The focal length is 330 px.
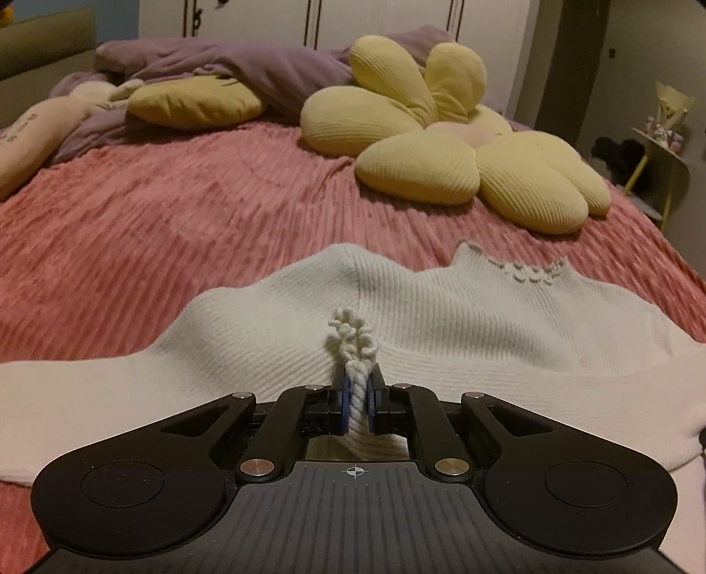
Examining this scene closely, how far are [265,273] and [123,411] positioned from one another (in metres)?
0.15

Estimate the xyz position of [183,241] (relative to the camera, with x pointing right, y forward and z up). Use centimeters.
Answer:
(-15.7, 27.3, 4.6)

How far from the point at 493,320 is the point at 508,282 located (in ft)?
0.25

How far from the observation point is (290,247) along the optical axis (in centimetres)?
27.9

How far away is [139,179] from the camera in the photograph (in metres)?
0.36

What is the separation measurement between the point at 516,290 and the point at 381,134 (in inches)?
11.60

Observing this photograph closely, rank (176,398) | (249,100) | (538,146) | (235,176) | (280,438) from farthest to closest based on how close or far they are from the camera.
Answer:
1. (249,100)
2. (538,146)
3. (235,176)
4. (176,398)
5. (280,438)

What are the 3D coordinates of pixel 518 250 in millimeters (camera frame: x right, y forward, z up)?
(171, 313, 43)

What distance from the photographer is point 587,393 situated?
0.601 feet

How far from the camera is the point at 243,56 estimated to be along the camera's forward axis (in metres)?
0.52

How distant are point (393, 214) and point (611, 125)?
2.78 meters

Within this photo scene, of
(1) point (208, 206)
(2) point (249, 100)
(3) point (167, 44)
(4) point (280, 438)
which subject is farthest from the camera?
(3) point (167, 44)

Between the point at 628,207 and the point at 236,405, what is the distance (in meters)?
0.75

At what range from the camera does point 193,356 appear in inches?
6.76

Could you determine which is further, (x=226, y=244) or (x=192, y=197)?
(x=192, y=197)

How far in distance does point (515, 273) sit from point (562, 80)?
11.871ft

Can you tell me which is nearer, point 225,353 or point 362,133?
point 225,353

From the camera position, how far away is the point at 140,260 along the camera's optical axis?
0.817 feet

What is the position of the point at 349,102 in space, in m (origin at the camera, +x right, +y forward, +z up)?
(-0.006, 0.435, 0.282)

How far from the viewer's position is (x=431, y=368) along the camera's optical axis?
0.601 feet

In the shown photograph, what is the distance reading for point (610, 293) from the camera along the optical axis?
25.9cm

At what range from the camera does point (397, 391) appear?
105mm

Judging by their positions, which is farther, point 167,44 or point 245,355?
point 167,44
